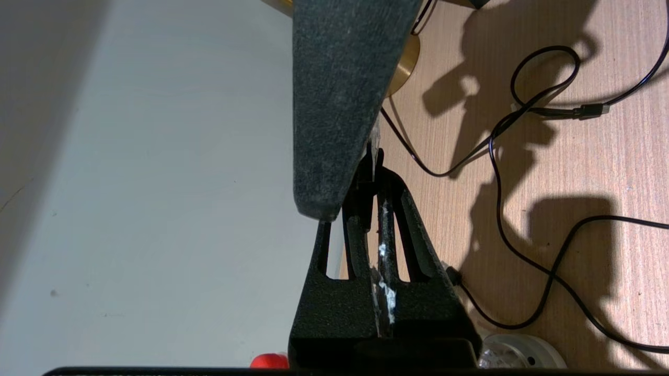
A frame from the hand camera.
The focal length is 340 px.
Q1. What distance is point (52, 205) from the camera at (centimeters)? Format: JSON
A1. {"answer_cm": 36}

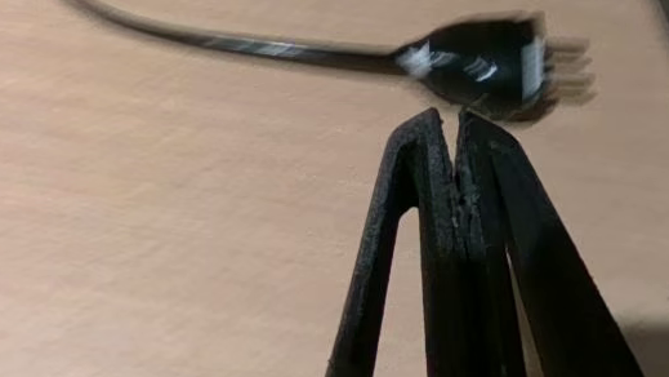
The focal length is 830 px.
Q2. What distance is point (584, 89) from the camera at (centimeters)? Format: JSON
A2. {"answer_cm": 26}

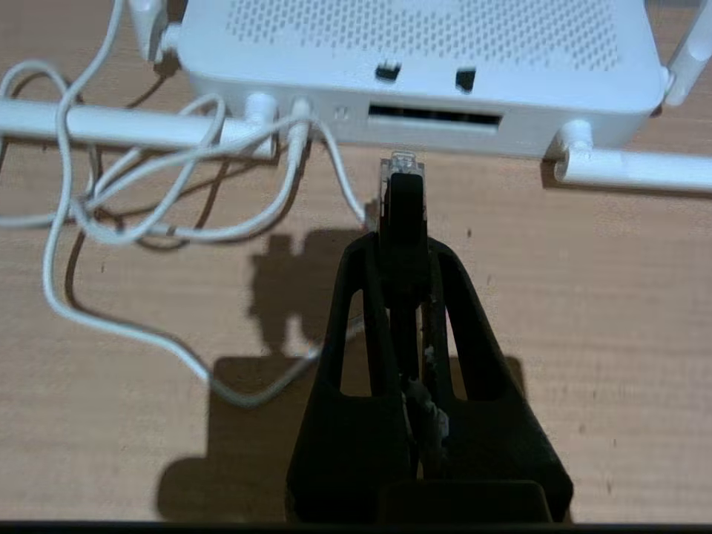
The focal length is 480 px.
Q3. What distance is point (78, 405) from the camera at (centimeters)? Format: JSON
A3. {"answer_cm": 17}

